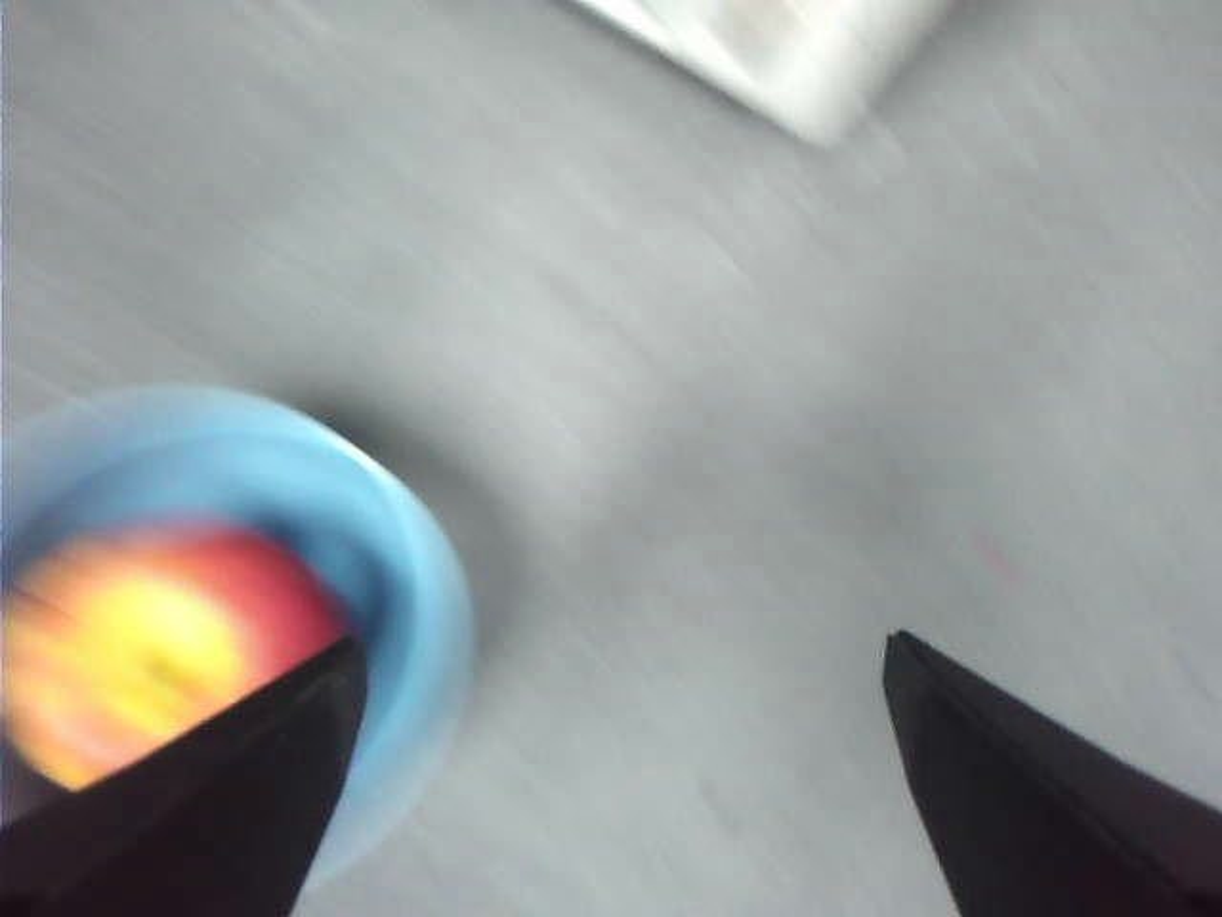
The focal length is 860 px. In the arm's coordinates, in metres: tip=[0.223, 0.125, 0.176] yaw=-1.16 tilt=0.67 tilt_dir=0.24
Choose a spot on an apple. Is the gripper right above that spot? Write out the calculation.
Apple: at (146, 629)
Spot straight below the gripper: (556, 686)
Offset right in the image ≈ -0.097 m
Offset up in the image ≈ 0.010 m
Image right, in the arm's axes = (cos(yaw), sin(yaw)) = (cos(-1.16), sin(-1.16)) = (0.399, -0.917)
Image up, in the arm's axes = (-sin(yaw), cos(yaw)) = (0.917, 0.399)
Move = offset right × image right + offset up × image up = -0.097 × (0.399, -0.917) + 0.010 × (0.917, 0.399) = (-0.030, 0.093) m
New position = tip + move = (0.223, 0.125) + (-0.030, 0.093) = (0.193, 0.218) m
Length of the move = √((-0.030)² + 0.093²) = 0.098 m
Lined up (within 0.02 m)? 0.098 ≥ 0.02, so no
